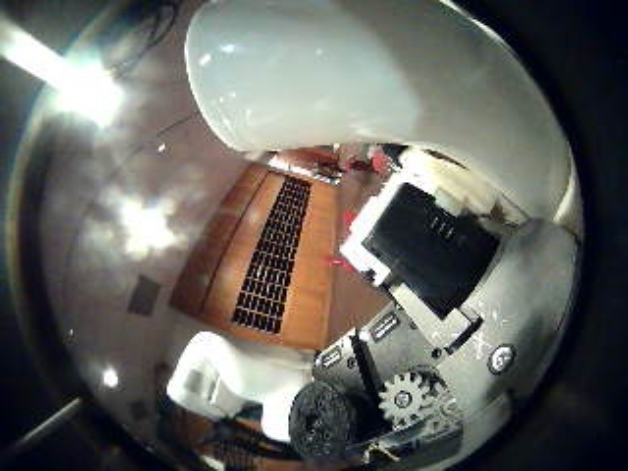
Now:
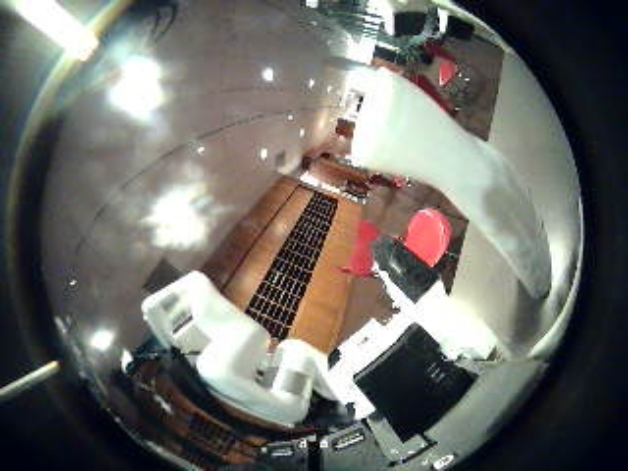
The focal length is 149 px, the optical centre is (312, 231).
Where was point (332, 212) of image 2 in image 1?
[306, 196]
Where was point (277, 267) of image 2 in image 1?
[258, 260]
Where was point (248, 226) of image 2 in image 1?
[221, 222]
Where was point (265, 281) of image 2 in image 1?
[249, 276]
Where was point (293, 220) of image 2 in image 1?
[267, 209]
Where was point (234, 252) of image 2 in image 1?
[211, 251]
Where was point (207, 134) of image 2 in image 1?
[166, 129]
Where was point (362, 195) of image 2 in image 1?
[334, 176]
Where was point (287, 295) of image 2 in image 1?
[273, 287]
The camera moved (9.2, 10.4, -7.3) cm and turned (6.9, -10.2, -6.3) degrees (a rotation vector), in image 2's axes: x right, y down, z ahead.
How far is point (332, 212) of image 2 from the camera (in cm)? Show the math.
Same point in image 1: (306, 196)
Lens distortion: small
Corrected for the turn = (306, 196) rotated by (-6.9, 10.2, 6.3) degrees = (335, 215)
Disparity in x = 335 - 332 = 3 px, too small to triangulate
Depth ~ 426.2 cm
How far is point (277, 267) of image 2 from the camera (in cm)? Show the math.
Same point in image 1: (258, 260)
Lens distortion: small
Corrected for the turn = (258, 260) rotated by (-6.9, 10.2, 6.3) degrees = (282, 273)
Disparity in y = 273 - 267 = 6 px, too small to triangulate
Depth ~ 316.5 cm
